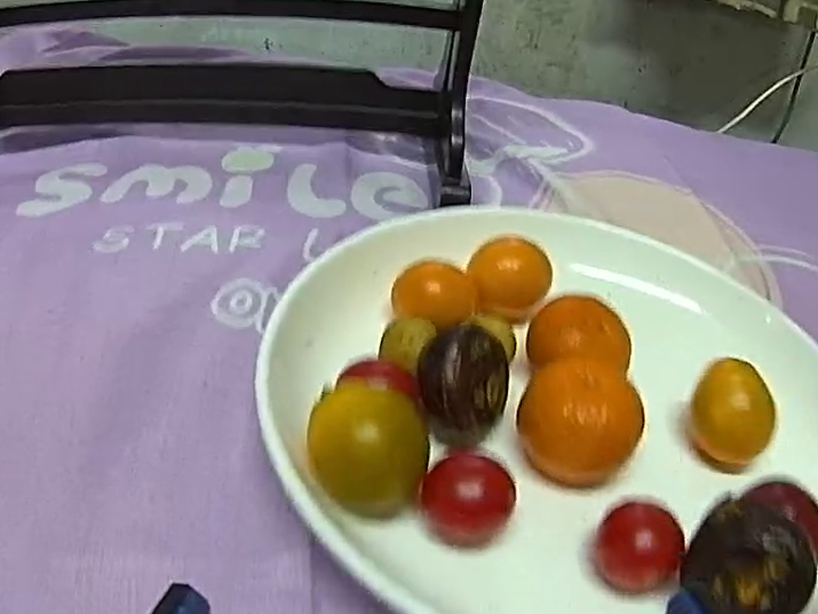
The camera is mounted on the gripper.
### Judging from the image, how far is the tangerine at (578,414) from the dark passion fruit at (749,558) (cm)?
7.7

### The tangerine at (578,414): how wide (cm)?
4.4

